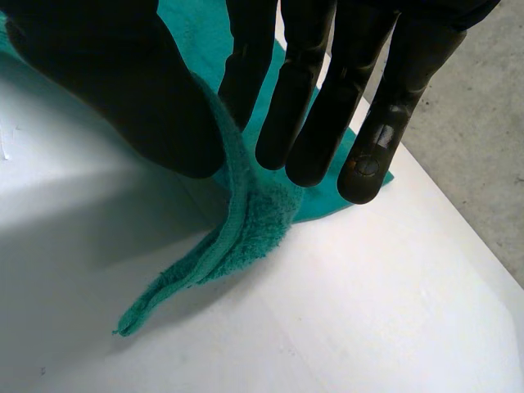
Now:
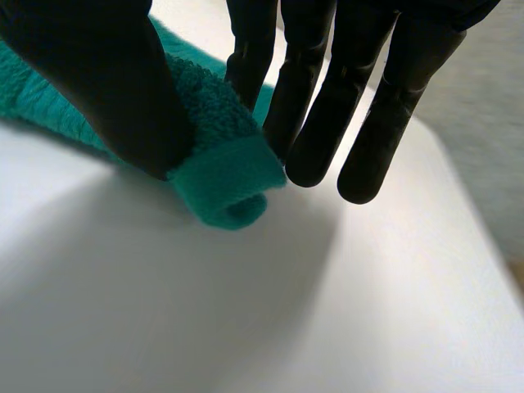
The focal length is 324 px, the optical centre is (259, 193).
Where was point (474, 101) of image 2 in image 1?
out of view
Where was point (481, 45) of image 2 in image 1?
out of view
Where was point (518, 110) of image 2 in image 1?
out of view
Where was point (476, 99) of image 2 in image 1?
out of view
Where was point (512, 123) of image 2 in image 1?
out of view
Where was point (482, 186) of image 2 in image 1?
out of view
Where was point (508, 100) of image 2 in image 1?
out of view
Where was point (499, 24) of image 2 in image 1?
out of view
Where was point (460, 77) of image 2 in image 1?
out of view
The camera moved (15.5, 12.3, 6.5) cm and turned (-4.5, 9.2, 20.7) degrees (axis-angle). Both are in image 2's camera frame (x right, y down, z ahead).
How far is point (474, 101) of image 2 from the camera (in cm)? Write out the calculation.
Same point in image 1: out of view, so can't triangulate
Depth ~ 55.2 cm
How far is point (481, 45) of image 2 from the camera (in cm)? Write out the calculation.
Same point in image 1: out of view, so can't triangulate
Depth ~ 51.2 cm
